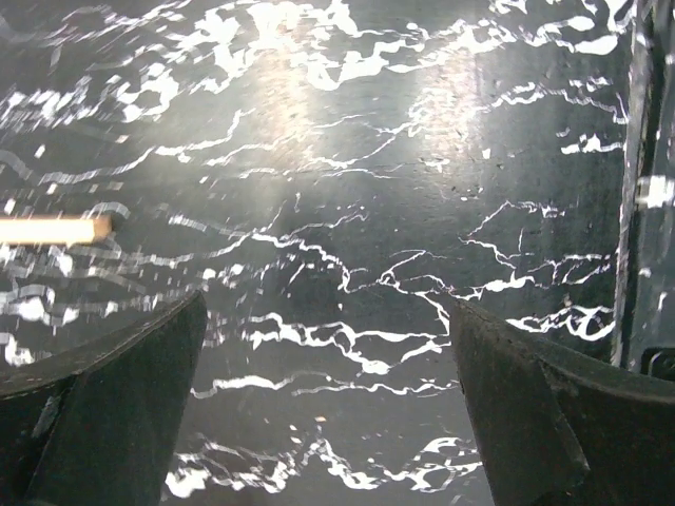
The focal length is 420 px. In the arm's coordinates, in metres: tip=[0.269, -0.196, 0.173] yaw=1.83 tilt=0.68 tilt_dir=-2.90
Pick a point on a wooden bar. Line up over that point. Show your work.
Wooden bar: at (36, 229)
Spot straight below the gripper: (326, 240)
Gap right in the image ≈ -0.199 m
Gap up in the image ≈ 0.009 m
Image right, in the arm's axes = (cos(yaw), sin(yaw)) = (cos(1.83), sin(1.83)) = (-0.256, 0.967)
Image up, in the arm's axes = (-sin(yaw), cos(yaw)) = (-0.967, -0.256)
Move = gap right × image right + gap up × image up = -0.199 × (-0.256, 0.967) + 0.009 × (-0.967, -0.256) = (0.042, -0.195) m
Target = tip + move = (0.269, -0.196) + (0.042, -0.195) = (0.311, -0.391) m
Length of the move = √(0.042² + (-0.195)²) = 0.199 m
Already lined up (within 0.02 m)? 0.199 ≥ 0.02, so no
